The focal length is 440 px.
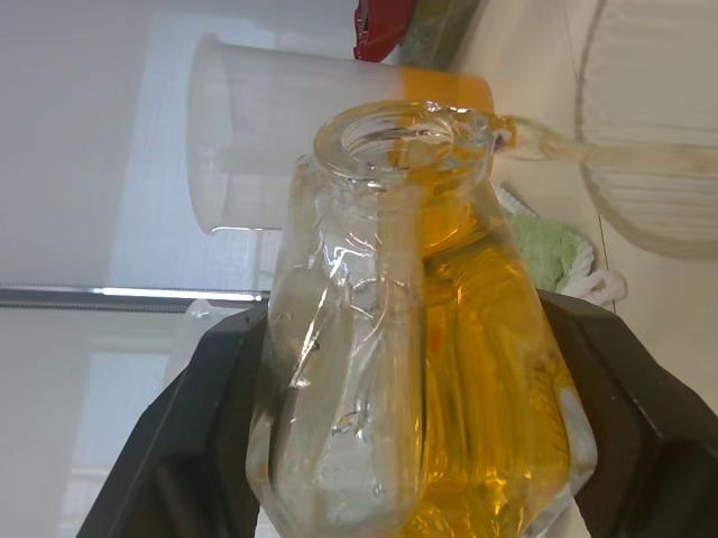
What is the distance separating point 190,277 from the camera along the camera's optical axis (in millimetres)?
770

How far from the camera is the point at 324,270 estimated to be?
7.7 centimetres

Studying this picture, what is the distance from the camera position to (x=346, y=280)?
0.245 feet

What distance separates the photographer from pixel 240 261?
0.770 meters

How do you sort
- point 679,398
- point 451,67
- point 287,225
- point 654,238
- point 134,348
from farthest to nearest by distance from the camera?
point 134,348 > point 451,67 > point 654,238 > point 287,225 > point 679,398

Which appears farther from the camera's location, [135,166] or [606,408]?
[135,166]

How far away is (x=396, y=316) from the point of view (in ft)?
0.232

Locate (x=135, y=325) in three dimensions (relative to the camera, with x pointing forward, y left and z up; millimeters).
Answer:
(760, 385, -98)

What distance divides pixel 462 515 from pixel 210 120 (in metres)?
0.333

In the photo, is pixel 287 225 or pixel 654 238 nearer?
pixel 287 225

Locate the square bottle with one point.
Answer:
[414, 370]

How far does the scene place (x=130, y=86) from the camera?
0.788m

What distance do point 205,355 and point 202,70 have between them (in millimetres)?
335

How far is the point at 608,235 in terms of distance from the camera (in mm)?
220

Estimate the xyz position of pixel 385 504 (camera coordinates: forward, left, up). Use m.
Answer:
(0.062, -0.004, -0.033)

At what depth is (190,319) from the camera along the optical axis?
40.0 cm

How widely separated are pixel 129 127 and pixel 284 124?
0.574 meters

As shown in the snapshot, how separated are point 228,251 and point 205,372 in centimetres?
73.6
